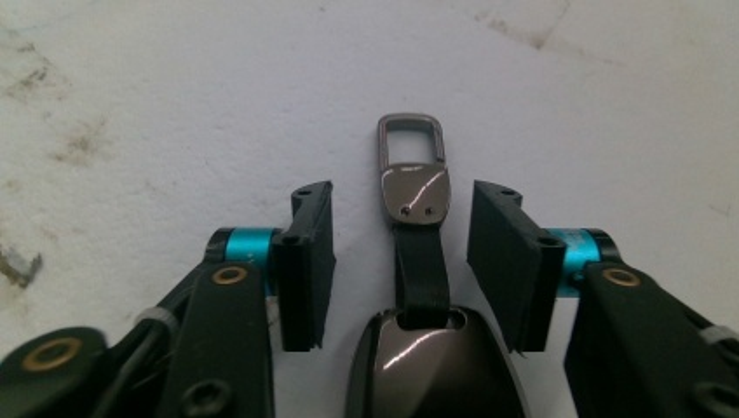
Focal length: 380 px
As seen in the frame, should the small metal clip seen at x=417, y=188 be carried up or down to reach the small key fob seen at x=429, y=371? down
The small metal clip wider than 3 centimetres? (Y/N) N
